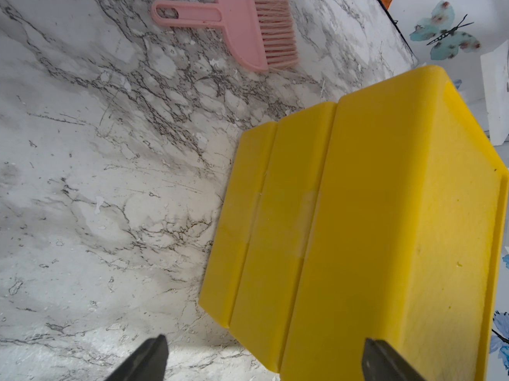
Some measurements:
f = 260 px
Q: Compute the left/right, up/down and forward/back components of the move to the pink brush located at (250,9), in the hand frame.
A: Left: 1.6 cm, up: 14.3 cm, forward: 32.6 cm
